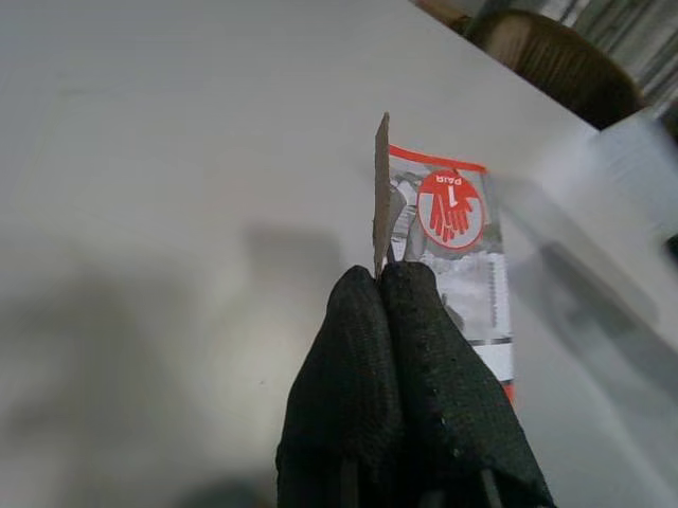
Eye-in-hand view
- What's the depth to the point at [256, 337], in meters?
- 0.212m
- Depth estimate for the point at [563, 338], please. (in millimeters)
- 310mm
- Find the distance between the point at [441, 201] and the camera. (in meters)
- 0.149m
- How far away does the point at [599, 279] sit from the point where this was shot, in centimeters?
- 38.4cm
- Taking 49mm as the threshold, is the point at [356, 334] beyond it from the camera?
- yes
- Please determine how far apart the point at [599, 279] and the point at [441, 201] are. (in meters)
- 0.310m
